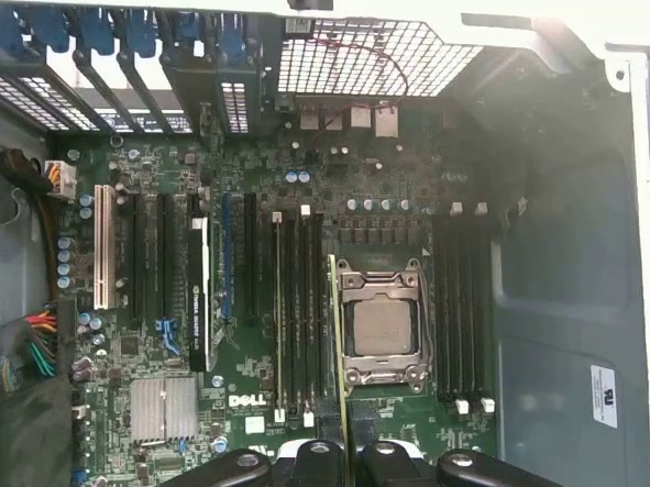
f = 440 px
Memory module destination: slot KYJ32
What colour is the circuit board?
Green
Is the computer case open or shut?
The computer case is open.
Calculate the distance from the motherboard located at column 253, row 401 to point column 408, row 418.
Roughly 11.8 cm
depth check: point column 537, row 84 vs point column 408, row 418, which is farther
Point column 408, row 418
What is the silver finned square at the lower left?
Heatsink
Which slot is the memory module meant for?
Slot KYJ32
